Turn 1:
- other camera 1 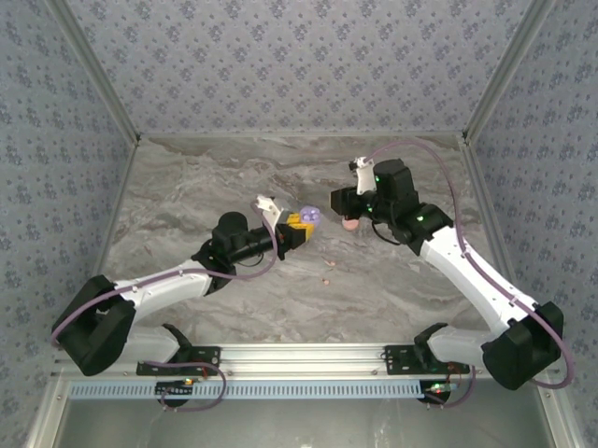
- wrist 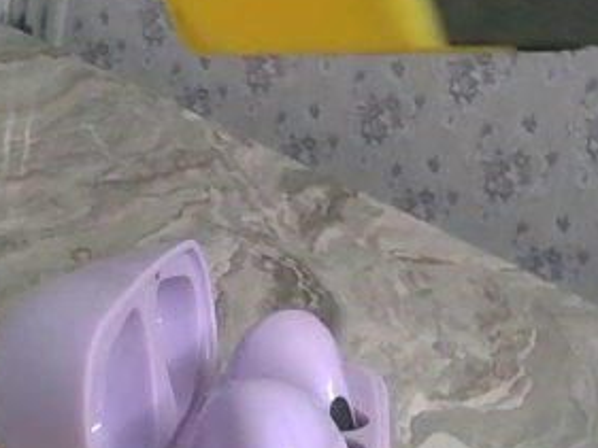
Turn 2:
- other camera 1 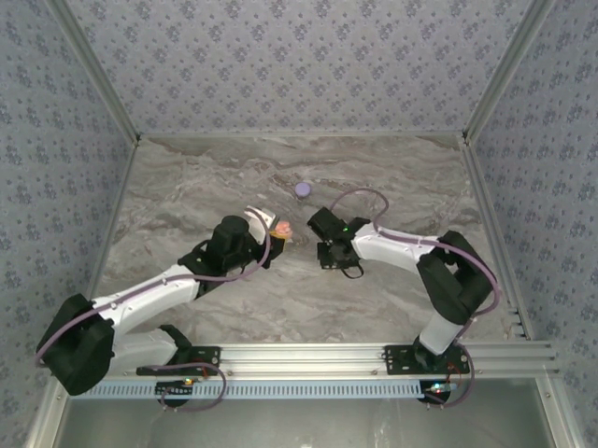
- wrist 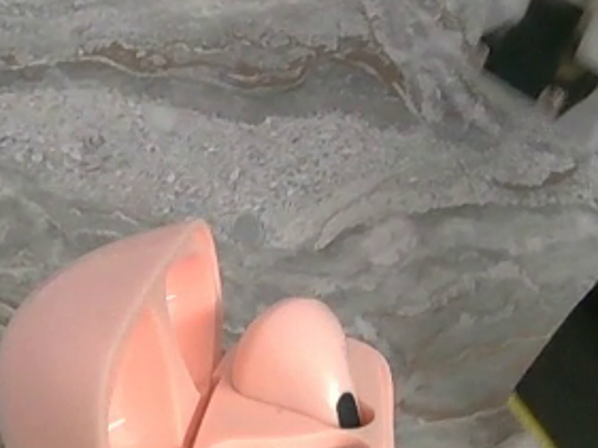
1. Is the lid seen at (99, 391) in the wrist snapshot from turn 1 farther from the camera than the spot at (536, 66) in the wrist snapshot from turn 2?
no
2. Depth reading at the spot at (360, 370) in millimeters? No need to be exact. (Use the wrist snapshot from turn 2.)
about 95 millimeters
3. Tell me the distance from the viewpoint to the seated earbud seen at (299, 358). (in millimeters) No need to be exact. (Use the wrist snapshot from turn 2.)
about 88 millimeters
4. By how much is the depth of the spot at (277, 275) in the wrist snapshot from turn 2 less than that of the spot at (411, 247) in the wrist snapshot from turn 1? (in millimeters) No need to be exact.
337 millimeters
